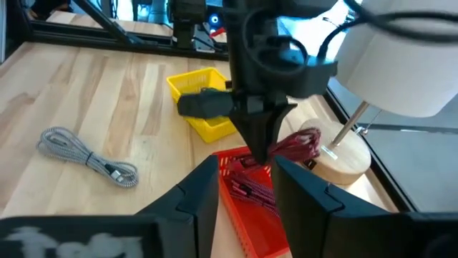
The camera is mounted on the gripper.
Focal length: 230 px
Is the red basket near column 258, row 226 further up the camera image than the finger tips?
No.
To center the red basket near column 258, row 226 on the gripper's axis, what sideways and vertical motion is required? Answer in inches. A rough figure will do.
You'd move 1 inch right and 7 inches down.
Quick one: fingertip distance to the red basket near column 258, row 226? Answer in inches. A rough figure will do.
10 inches in a straight line.
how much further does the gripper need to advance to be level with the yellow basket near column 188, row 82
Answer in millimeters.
393 millimeters forward.
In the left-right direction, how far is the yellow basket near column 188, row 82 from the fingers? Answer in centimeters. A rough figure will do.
Best guess: 9 centimeters left.
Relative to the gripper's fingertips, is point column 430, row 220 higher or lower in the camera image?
Point column 430, row 220 is lower in the camera image.
